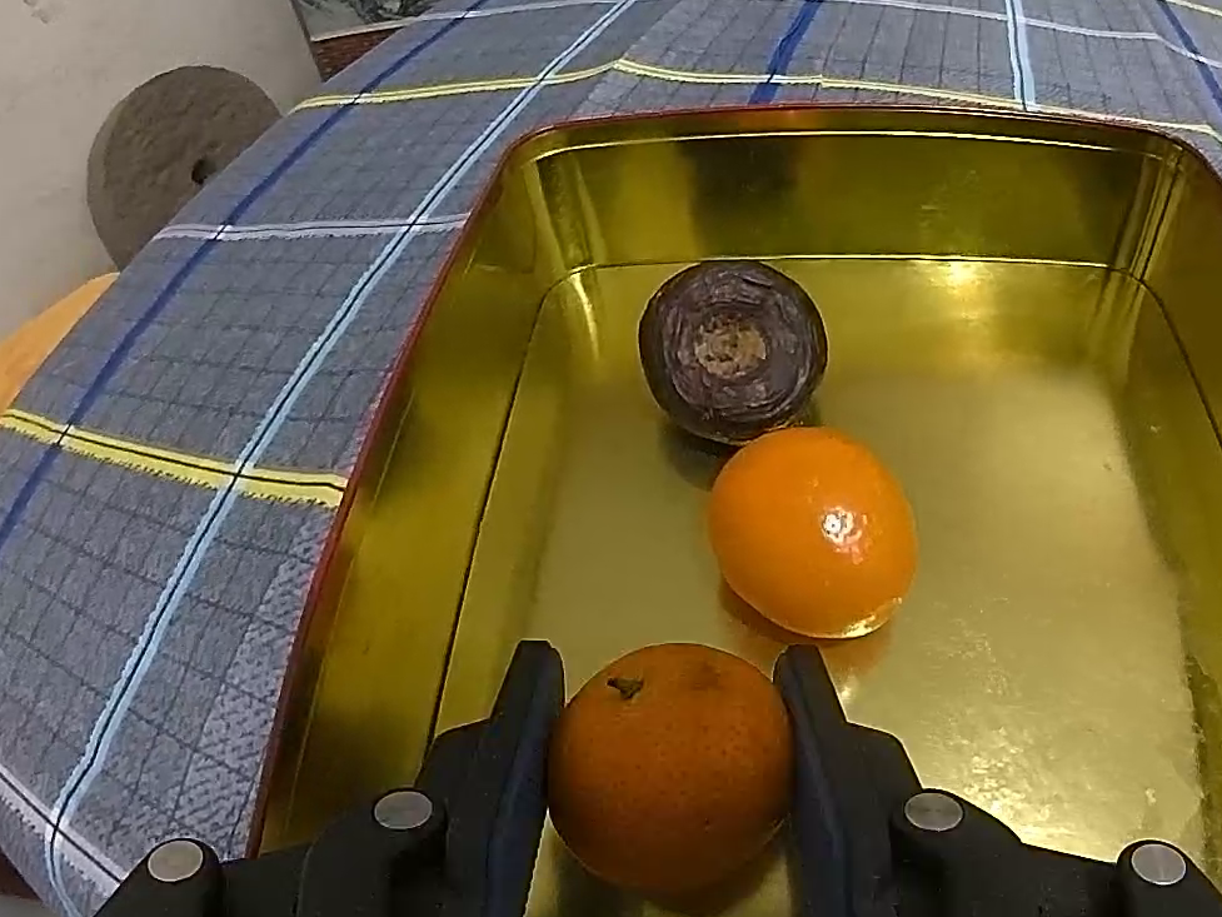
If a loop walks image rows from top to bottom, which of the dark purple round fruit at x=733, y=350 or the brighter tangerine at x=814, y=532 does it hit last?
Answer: The brighter tangerine
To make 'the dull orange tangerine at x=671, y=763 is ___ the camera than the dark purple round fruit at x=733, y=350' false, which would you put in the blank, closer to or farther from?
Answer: Farther from
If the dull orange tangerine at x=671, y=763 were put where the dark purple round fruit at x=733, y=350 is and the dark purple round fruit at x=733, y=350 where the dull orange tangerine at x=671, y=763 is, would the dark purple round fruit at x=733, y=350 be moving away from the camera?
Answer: No
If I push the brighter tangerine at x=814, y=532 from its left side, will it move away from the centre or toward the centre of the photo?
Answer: Away from the centre
